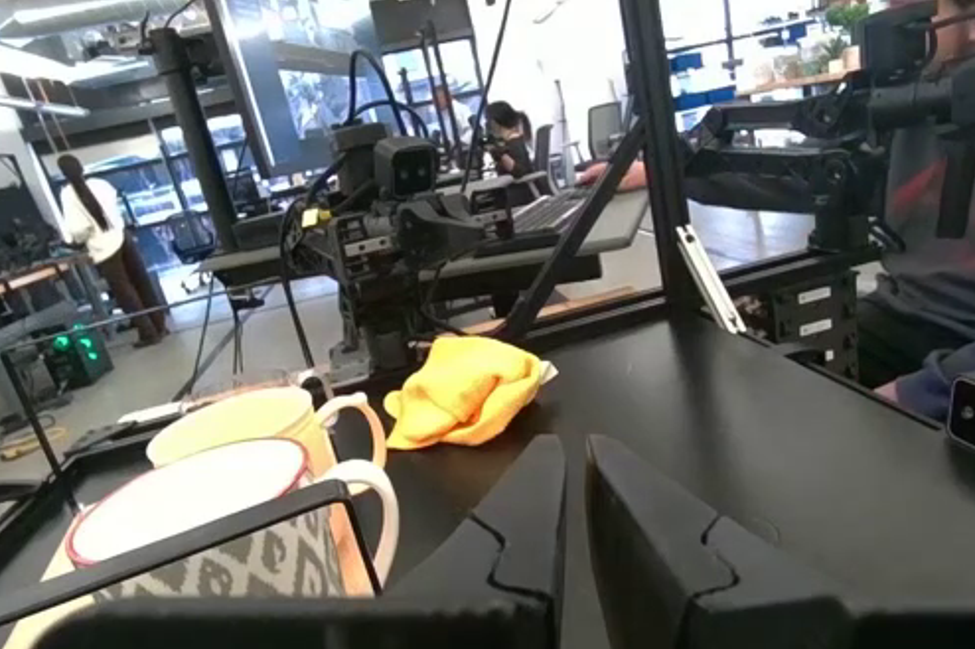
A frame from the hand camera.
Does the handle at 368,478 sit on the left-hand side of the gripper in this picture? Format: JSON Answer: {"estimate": true}
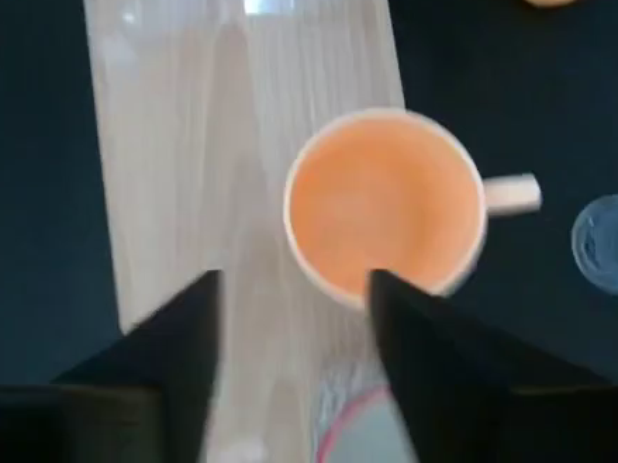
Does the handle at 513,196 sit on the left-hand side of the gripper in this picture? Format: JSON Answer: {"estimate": false}
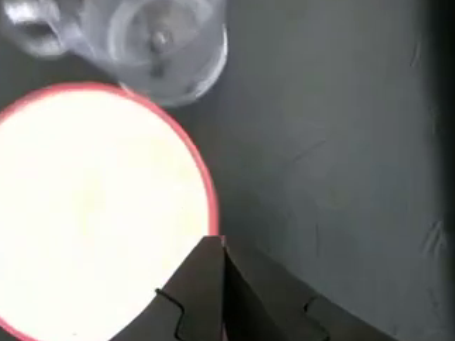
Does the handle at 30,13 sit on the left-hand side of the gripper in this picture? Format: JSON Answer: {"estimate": true}
